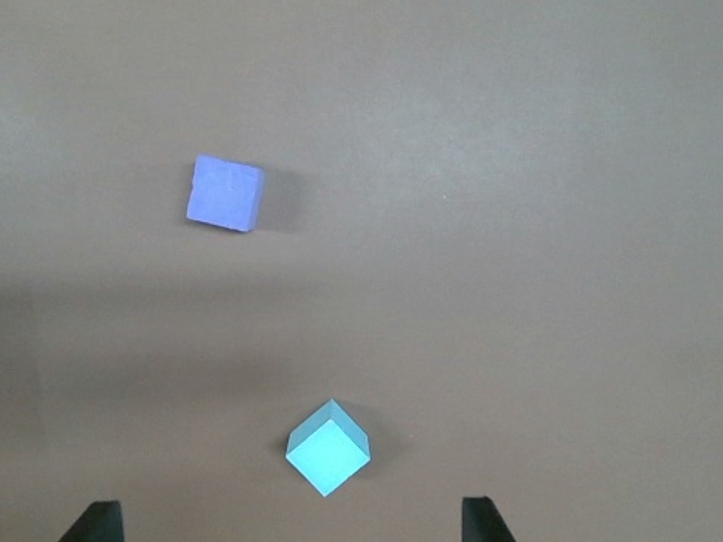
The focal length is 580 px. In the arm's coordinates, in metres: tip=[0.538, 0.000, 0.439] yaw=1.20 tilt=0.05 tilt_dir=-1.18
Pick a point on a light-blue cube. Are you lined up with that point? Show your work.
Light-blue cube: pixel (326, 451)
Going straight down, the gripper lands at: (332, 288)
Gap right in the image ≈ -0.006 m
Gap up in the image ≈ -0.155 m
Image right, in the arm's axes = (cos(yaw), sin(yaw)) = (cos(1.20), sin(1.20)) = (0.362, 0.932)
Image up, in the arm's axes = (-sin(yaw), cos(yaw)) = (-0.932, 0.362)
Move = gap right × image right + gap up × image up = -0.006 × (0.362, 0.932) + (-0.155) × (-0.932, 0.362) = (0.142, -0.062) m
New position = tip + move = (0.538, 0.000) + (0.142, -0.062) = (0.680, -0.062) m
Length of the move = √(0.142² + (-0.062)²) = 0.155 m
Lined up (within 0.02 m)? 0.155 ≥ 0.02, so no
